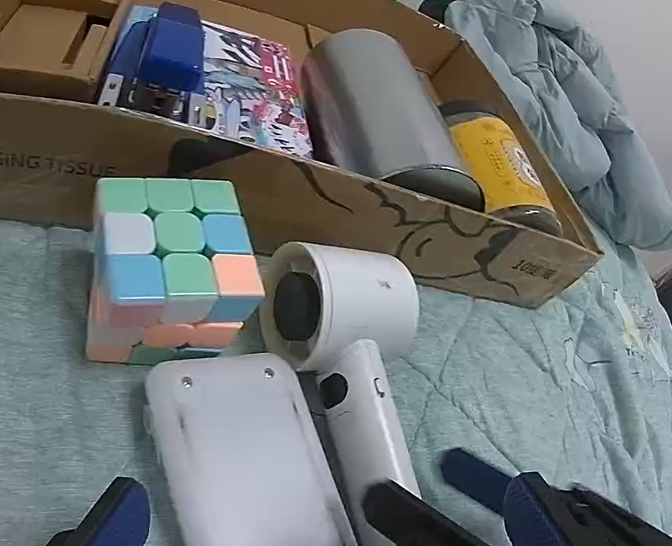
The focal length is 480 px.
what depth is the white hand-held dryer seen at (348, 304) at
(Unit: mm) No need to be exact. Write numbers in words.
Two hundred five millimetres
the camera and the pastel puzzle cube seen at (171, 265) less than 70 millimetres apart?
No
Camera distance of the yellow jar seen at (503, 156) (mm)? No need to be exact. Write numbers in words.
Three hundred two millimetres
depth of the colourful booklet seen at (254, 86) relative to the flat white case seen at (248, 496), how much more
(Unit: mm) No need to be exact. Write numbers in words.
One hundred thirty-seven millimetres
